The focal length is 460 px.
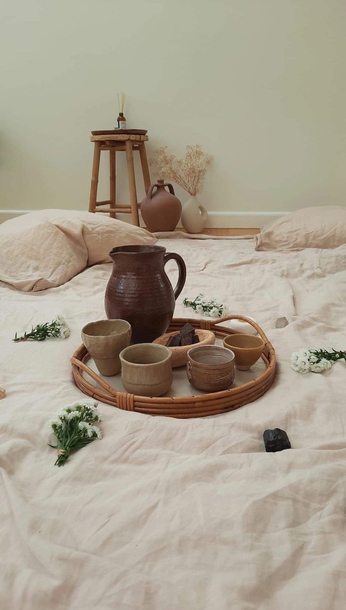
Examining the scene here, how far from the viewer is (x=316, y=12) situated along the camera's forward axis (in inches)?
123

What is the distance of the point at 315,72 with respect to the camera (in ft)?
10.5

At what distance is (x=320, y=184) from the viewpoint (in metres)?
3.37

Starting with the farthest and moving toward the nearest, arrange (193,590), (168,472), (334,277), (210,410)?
(334,277)
(210,410)
(168,472)
(193,590)

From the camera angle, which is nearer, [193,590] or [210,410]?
[193,590]

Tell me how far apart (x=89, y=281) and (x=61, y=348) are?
804 mm

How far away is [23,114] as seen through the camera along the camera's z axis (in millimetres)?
3559

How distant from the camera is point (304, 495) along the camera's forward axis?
64cm

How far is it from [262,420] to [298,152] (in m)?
2.95

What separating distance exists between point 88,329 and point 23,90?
326 centimetres

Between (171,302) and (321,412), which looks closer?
(321,412)

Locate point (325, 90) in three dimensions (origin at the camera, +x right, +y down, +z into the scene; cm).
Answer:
(106, -150, 322)

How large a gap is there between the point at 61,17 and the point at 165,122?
1.07 meters

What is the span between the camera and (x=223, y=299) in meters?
1.62

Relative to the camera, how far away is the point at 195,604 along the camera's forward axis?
19.2 inches

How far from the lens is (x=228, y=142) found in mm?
3367

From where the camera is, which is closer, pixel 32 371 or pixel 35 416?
pixel 35 416

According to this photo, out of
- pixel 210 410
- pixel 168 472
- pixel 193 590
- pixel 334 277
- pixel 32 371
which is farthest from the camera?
pixel 334 277

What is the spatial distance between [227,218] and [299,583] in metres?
3.17

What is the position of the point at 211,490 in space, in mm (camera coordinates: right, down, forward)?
(53, 258, 642)

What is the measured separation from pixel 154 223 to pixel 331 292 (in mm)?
1719

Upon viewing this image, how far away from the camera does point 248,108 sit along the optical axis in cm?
331

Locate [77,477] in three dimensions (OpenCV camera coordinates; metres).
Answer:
(-0.14, 0.25, 0.67)
